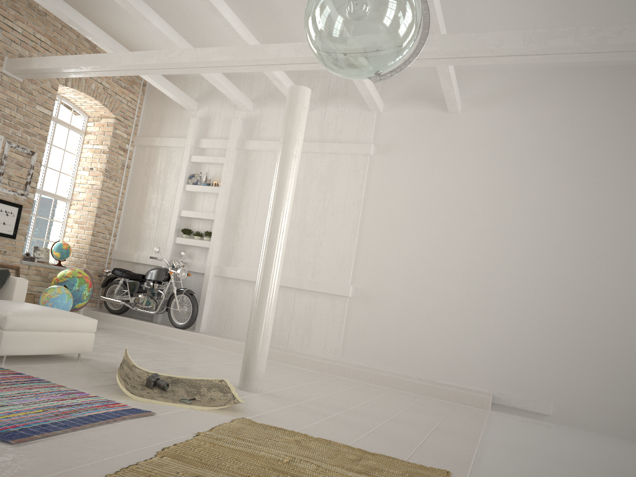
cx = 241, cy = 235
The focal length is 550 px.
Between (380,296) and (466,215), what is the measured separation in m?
1.69

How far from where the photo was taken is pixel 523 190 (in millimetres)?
7675

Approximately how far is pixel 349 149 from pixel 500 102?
2.25 m

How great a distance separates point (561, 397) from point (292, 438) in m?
5.03

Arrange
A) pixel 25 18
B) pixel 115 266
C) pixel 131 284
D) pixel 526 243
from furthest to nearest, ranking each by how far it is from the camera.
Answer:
1. pixel 115 266
2. pixel 131 284
3. pixel 25 18
4. pixel 526 243

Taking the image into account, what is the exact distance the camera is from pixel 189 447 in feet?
10.4

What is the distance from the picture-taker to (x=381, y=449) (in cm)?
394

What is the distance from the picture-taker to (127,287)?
32.1 ft

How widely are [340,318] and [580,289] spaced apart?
3199 millimetres

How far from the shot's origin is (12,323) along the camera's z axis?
4.61 m

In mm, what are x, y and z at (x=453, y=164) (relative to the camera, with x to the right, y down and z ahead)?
(3107, -1040, 8138)

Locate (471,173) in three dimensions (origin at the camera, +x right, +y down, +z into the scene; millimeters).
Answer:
(3324, -897, 8002)

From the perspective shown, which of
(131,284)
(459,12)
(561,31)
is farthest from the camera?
(131,284)

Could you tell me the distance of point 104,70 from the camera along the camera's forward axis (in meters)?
7.29

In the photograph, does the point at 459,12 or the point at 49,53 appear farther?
the point at 49,53

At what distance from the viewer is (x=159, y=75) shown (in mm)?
9184

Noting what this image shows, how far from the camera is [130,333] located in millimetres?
8862

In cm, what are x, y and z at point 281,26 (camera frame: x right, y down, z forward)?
(57, -300, 795)

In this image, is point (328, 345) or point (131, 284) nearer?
point (328, 345)

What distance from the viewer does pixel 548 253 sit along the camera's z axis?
741cm

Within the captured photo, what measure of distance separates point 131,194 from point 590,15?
7644 mm

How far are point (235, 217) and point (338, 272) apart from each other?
6.80 ft

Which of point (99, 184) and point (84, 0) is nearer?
point (84, 0)
